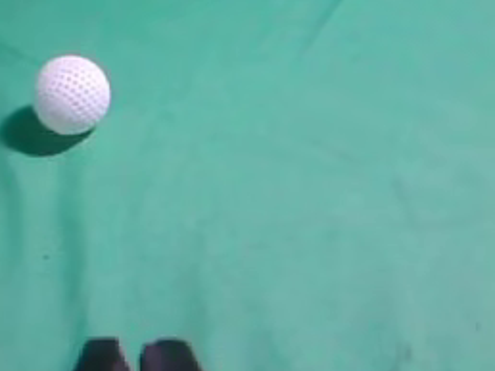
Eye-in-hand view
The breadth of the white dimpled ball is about 39 millimetres.
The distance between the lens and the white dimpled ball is 480 millimetres.
